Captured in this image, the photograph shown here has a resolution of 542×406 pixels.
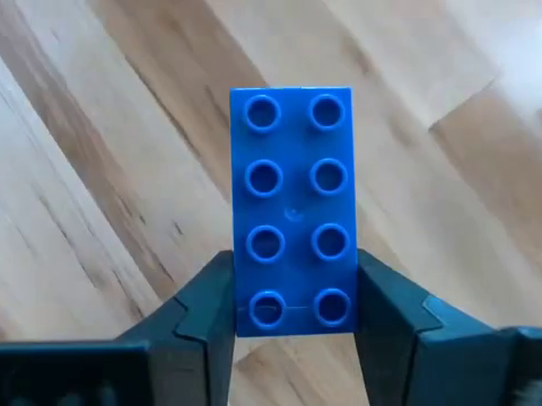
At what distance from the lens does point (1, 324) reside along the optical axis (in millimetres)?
138

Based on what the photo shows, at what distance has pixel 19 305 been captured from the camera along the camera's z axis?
14.0 cm

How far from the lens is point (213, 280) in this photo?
0.274ft

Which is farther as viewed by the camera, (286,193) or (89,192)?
(89,192)

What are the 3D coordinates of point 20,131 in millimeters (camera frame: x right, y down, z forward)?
(-106, -30, 149)

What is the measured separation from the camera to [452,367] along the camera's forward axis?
5.4 cm

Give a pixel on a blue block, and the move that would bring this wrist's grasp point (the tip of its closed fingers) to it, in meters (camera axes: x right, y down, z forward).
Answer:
(291,211), offset (0.000, -0.017, -0.016)

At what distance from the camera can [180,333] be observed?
0.060 metres

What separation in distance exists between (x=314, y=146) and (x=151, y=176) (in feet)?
0.270

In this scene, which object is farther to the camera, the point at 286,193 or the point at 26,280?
the point at 26,280

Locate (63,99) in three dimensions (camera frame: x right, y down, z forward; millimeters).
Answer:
(-89, -44, 152)

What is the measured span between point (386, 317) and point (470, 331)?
0.015 metres

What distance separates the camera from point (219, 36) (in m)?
0.161

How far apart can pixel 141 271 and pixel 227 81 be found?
0.288 ft

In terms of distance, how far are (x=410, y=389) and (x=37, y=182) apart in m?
0.152

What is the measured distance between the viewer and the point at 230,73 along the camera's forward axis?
15.9cm

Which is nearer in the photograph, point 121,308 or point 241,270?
point 241,270

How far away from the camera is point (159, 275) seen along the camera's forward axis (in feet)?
0.476
